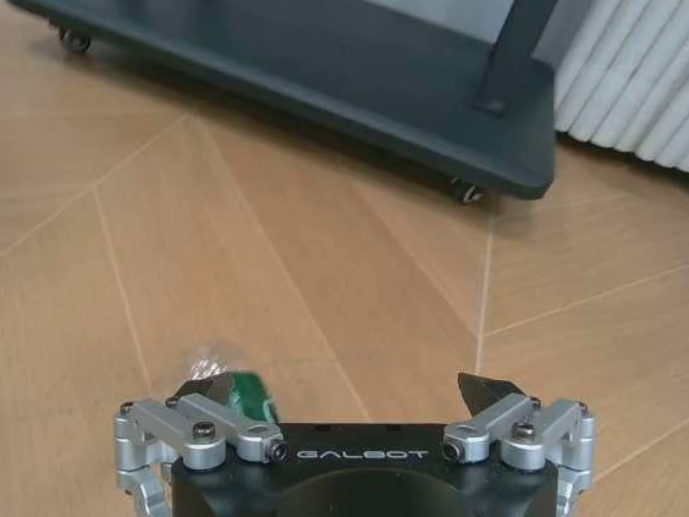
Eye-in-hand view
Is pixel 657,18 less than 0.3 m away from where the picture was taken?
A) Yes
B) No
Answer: B) No
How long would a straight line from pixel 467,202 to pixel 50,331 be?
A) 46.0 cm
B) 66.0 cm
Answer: A) 46.0 cm
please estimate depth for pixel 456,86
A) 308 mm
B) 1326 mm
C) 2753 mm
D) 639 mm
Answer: D) 639 mm
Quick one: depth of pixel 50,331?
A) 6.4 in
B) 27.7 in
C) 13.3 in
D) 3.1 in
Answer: C) 13.3 in
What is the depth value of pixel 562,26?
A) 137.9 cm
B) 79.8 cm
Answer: B) 79.8 cm
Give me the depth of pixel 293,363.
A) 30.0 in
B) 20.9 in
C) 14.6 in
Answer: C) 14.6 in
